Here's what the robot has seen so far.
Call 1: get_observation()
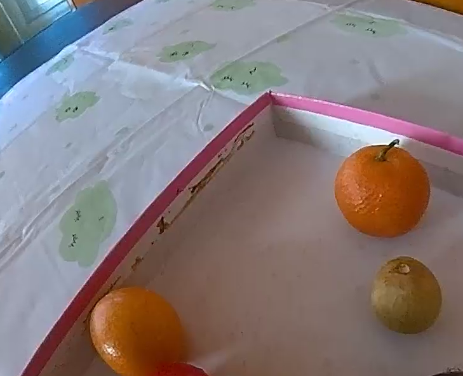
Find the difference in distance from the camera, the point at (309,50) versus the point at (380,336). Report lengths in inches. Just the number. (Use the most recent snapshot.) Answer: 6.7
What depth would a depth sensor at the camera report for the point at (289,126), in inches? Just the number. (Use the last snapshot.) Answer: 8.4
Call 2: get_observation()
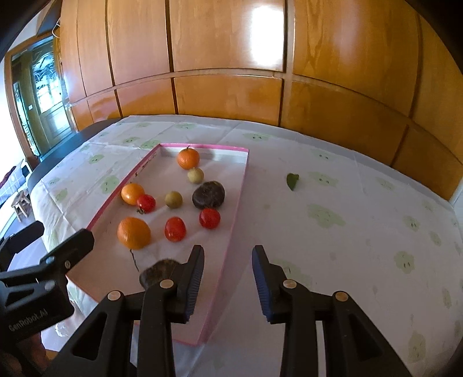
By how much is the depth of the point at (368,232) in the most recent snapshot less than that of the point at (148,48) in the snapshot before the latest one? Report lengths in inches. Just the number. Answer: 7.7
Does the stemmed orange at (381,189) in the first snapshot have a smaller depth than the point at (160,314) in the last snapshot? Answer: no
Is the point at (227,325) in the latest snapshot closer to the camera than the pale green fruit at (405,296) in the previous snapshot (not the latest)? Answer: no
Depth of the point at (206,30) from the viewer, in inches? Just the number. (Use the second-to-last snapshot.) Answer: 15.5
